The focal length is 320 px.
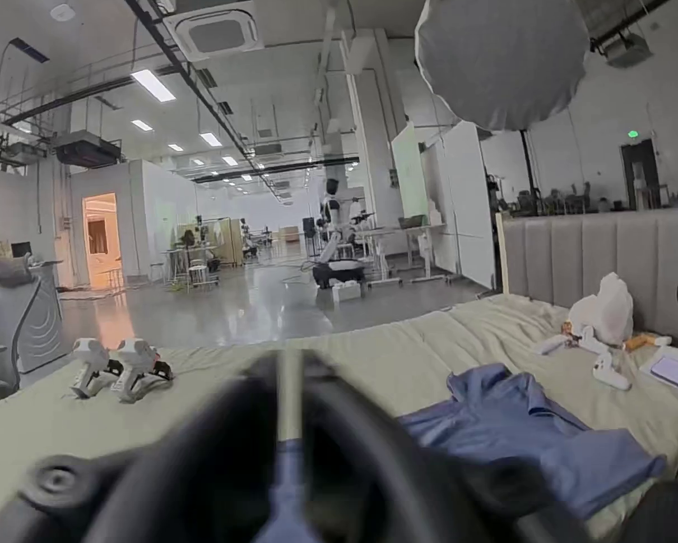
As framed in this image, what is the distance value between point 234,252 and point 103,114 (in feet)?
16.319

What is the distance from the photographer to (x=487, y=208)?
2.848 m

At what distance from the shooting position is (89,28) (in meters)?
3.302

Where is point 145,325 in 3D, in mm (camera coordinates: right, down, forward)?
(-2315, 744, 3387)

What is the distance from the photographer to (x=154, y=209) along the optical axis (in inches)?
255.65

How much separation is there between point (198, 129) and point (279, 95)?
2.485 metres

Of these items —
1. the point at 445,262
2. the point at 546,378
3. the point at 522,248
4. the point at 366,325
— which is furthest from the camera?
the point at 445,262

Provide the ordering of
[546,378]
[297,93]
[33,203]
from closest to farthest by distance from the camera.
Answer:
1. [546,378]
2. [33,203]
3. [297,93]

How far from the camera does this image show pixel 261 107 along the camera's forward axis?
25.281ft

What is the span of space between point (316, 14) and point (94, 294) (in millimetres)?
7297

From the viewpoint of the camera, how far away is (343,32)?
5300 millimetres

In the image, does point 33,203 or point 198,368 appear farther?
point 33,203

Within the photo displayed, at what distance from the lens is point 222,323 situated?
3.385 metres

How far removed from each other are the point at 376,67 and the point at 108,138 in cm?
673.4

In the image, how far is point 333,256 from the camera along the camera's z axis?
4694 millimetres

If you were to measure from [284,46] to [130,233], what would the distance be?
5617 mm

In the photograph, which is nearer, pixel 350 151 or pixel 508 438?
pixel 508 438

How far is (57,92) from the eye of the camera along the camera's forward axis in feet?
14.739

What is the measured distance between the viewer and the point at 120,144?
6.146m

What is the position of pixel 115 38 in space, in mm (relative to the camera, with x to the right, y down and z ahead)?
(-4185, -4338, 3816)

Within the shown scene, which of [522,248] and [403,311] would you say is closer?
[522,248]

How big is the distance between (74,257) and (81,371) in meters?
7.321

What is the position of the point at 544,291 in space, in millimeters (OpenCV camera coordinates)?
(844, 114, 1150)
